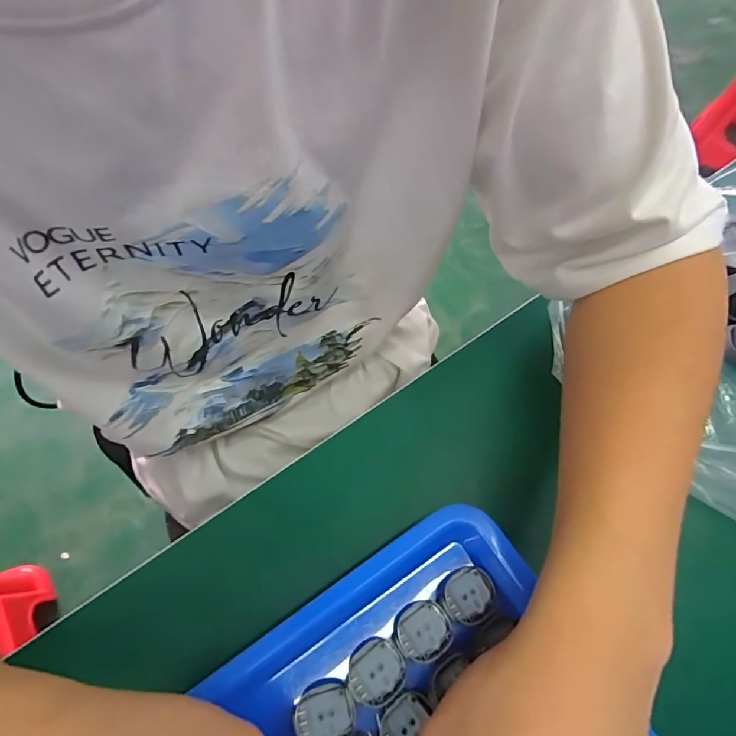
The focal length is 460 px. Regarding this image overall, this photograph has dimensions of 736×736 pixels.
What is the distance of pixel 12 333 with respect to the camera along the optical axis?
242mm

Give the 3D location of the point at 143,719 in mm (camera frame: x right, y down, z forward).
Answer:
(-81, 127, 168)

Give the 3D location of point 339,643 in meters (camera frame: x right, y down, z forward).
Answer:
(-0.014, 0.142, 0.239)

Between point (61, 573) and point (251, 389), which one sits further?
point (61, 573)

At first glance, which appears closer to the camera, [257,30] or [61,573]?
[257,30]

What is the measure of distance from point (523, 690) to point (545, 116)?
0.236 meters

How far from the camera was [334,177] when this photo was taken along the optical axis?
0.801 feet

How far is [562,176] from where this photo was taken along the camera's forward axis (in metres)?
0.224

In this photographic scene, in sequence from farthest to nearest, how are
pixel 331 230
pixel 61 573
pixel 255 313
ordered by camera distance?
1. pixel 61 573
2. pixel 255 313
3. pixel 331 230

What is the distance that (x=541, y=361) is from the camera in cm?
33.8

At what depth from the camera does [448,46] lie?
197 millimetres

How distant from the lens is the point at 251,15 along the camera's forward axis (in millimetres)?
165

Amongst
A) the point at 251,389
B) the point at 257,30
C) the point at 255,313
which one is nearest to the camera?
the point at 257,30

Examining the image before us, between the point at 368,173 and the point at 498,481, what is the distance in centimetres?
21.7

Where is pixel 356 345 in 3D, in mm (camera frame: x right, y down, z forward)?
(-9, -17, 363)

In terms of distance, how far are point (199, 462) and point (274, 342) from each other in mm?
138

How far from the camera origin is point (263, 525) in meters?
0.307

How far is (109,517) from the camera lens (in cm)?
96.1

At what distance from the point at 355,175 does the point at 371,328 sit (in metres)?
0.127

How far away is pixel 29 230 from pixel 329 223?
14.2 centimetres

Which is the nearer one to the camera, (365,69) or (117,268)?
(365,69)

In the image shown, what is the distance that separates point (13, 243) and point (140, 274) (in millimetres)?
56

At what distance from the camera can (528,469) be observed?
12.61 inches
